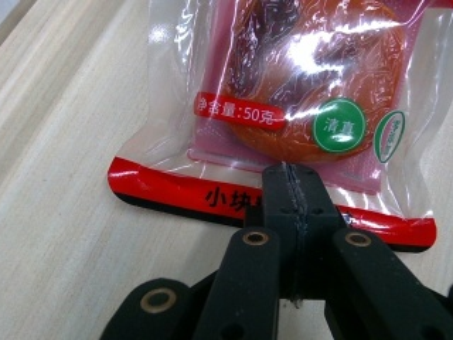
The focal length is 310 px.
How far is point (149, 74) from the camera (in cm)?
12.2
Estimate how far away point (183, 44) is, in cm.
10.4
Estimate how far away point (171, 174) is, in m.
0.104
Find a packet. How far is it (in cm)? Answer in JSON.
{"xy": [312, 82], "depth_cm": 8.9}
